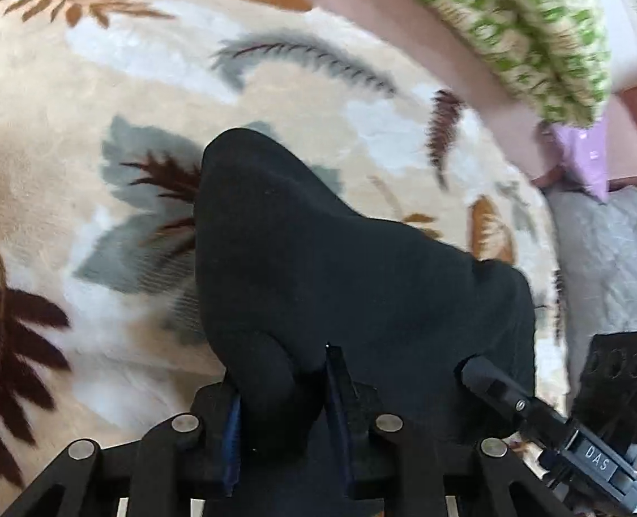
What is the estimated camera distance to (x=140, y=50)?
0.16m

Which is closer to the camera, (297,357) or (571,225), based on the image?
(297,357)

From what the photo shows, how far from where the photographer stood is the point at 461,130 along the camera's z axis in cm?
44.0

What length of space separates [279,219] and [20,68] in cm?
16.6

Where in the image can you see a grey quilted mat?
(626, 270)

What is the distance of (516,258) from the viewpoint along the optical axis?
422mm

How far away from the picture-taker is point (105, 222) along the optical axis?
0.13m

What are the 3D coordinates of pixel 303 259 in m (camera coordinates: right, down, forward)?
(-0.005, 0.000, 0.113)

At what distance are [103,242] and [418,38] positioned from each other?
0.43m

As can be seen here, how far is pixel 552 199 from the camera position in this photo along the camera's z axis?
0.62m

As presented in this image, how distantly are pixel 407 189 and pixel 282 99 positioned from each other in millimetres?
129

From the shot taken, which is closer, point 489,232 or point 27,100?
point 27,100

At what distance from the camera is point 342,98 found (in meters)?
0.27

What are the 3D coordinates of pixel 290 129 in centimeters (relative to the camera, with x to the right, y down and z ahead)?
(-1.8, -8.7, 22.1)

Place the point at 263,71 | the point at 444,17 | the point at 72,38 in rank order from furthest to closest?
1. the point at 444,17
2. the point at 263,71
3. the point at 72,38

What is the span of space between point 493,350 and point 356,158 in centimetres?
16.7

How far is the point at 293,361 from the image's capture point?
0.10 meters

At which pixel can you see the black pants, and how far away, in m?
(337,281), 0.122 m

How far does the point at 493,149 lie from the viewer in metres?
0.50
